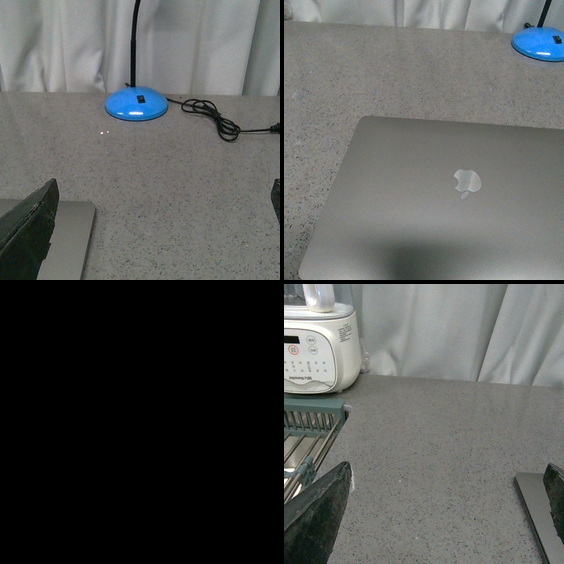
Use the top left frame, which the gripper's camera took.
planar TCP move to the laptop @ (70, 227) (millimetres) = 88 left and 182 down
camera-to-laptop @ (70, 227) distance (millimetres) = 300
